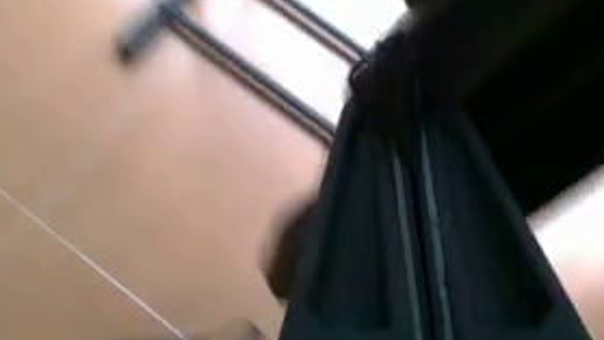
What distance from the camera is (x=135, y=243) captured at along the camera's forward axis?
1.114 meters

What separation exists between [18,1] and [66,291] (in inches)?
18.01

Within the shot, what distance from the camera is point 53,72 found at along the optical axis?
3.690 ft

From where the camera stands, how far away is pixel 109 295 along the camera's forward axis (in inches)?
42.96

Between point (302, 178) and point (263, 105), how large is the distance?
139 mm

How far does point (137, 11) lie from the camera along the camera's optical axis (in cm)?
116.3

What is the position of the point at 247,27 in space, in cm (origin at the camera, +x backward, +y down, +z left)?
(-119.4, -24.3, 8.9)

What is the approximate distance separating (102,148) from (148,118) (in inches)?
3.31

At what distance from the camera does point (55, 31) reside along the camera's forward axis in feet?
3.718

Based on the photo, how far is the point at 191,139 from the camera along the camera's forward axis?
1.154 meters

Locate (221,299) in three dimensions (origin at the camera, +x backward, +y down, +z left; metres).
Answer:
(-1.132, 0.202, 0.123)

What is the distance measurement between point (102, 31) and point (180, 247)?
36.9 centimetres

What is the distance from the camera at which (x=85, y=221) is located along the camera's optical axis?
3.622 feet

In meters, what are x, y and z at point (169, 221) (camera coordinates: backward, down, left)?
(-1.131, 0.080, 0.205)

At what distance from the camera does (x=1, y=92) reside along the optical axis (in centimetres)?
110.5

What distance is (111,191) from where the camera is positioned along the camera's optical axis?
1118mm
